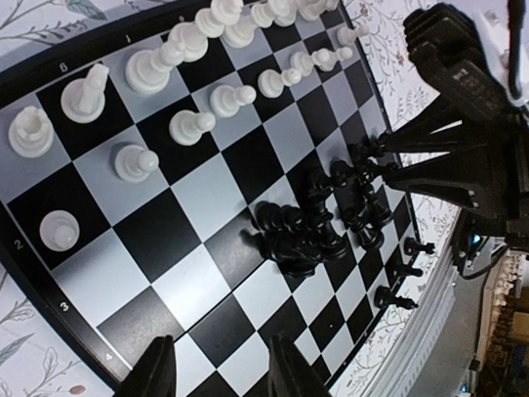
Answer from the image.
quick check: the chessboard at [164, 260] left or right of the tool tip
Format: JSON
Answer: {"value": "left"}
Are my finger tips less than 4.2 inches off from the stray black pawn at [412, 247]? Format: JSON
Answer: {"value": false}
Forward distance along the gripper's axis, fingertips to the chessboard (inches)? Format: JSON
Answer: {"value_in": 2.1}
